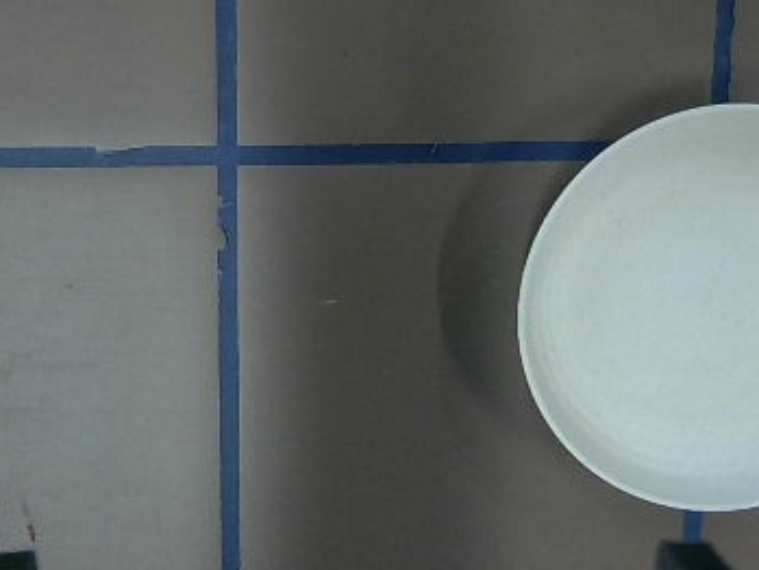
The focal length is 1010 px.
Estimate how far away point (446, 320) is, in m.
0.51
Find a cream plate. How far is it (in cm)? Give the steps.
Pixel: (727, 301)
Endpoints: (725, 105), (725, 507)
Span in pixels = 507 − 105 = 402 px
True span ≈ 20.2 cm
Depth = focal length × true span ÷ span in pixels = 1010 × 20.2 ÷ 402 = 50.8 cm
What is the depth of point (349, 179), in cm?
50.0
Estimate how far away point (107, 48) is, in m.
0.49
